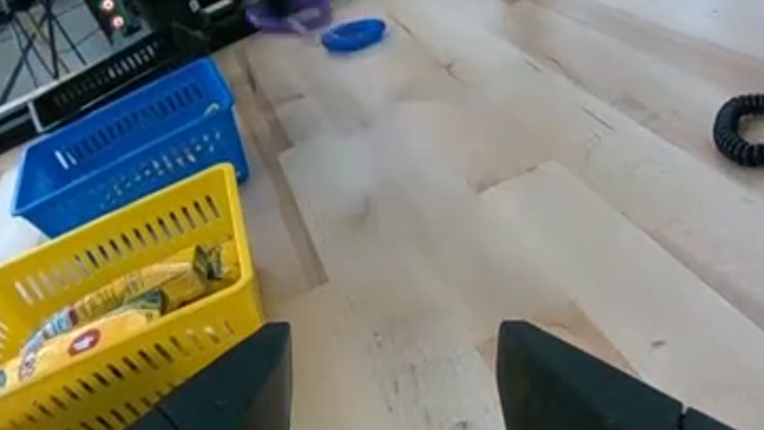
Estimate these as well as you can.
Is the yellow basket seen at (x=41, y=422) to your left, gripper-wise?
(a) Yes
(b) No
a
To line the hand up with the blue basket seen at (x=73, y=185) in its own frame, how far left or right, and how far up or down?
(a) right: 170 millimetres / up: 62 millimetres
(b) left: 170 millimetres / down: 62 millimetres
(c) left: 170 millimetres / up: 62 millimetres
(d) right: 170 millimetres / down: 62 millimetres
b
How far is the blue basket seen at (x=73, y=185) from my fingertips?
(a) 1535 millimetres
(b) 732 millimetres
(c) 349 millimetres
c
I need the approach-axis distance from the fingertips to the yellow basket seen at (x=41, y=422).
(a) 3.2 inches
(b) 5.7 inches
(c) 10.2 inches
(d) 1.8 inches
b
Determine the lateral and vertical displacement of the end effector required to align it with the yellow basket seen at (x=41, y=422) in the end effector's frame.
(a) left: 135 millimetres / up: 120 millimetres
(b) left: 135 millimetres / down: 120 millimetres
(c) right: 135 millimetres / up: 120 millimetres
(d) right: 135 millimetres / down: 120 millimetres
b
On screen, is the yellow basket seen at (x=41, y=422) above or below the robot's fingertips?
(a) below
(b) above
a
